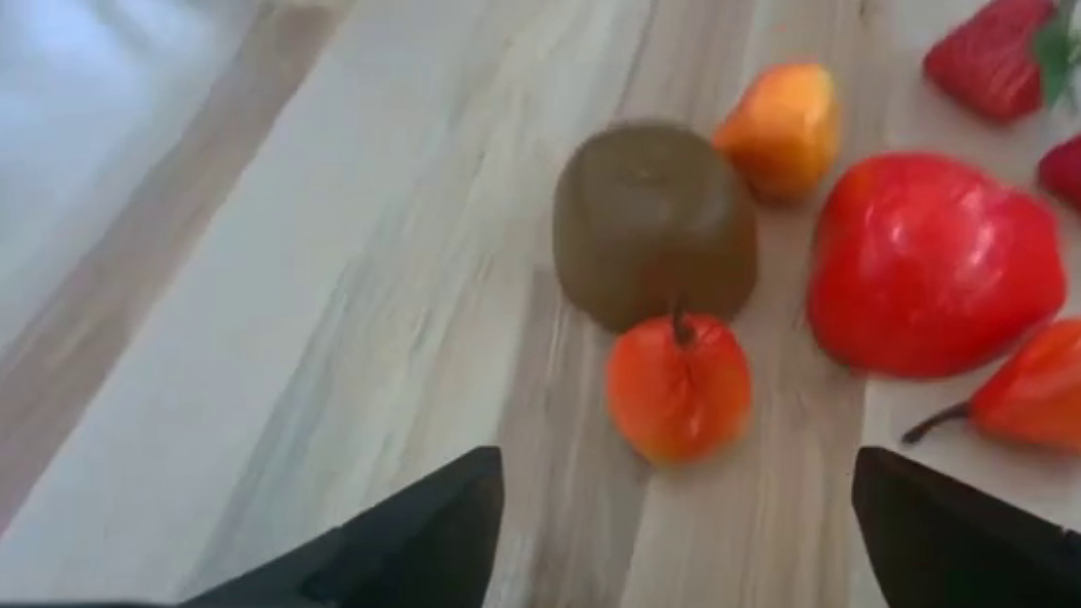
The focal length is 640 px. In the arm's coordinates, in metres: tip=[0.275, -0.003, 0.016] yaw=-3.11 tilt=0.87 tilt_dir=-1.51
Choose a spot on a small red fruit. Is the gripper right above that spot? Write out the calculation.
Small red fruit: pixel (678, 373)
Where the gripper would land: (686, 521)
Gap right in the image ≈ -0.001 m
Gap up in the image ≈ 0.022 m
Image right, in the arm's axes = (cos(yaw), sin(yaw)) = (cos(-3.11), sin(-3.11)) = (-1.000, -0.032)
Image up, in the arm's axes = (-sin(yaw), cos(yaw)) = (0.032, -1.000)
Move = gap right × image right + gap up × image up = -0.001 × (-1.000, -0.032) + 0.022 × (0.032, -1.000) = (0.002, -0.022) m
New position = tip + move = (0.275, -0.003) + (0.002, -0.022) = (0.277, -0.025) m
Distance to move = √(0.002² + (-0.022)²) = 0.022 m
Lined up (within 0.02 m)? 0.022 ≥ 0.02, so no
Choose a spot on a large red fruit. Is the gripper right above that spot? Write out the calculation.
Large red fruit: pixel (937, 268)
Where the gripper would land: (686, 521)
Gap right in the image ≈ 0.053 m
Gap up in the image ≈ 0.045 m
Image right, in the arm's axes = (cos(yaw), sin(yaw)) = (cos(-3.11), sin(-3.11)) = (-1.000, -0.032)
Image up, in the arm's axes = (-sin(yaw), cos(yaw)) = (0.032, -1.000)
Move = gap right × image right + gap up × image up = 0.053 × (-1.000, -0.032) + 0.045 × (0.032, -1.000) = (-0.052, -0.047) m
New position = tip + move = (0.275, -0.003) + (-0.052, -0.047) = (0.223, -0.050) m
Distance to move = √((-0.052)² + (-0.047)²) = 0.070 m
Lined up (within 0.02 m)? 0.070 ≥ 0.02, so no
